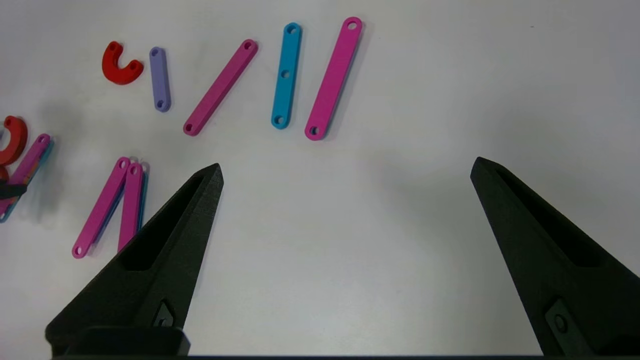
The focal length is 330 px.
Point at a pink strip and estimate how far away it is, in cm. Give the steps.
Position in the image: (241, 59)
Edges: (187, 134), (253, 41)
Span in the image = √((253 − 187)² + (134 − 41)²) = 114 px
True span ≈ 12.8 cm
Depth = focal length × true span ÷ span in the image = 330 × 12.8 ÷ 114 = 37.1 cm
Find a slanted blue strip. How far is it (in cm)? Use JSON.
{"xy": [156, 54], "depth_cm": 39.9}
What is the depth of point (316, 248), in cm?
30.5
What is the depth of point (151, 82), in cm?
40.3
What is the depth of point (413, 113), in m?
0.303
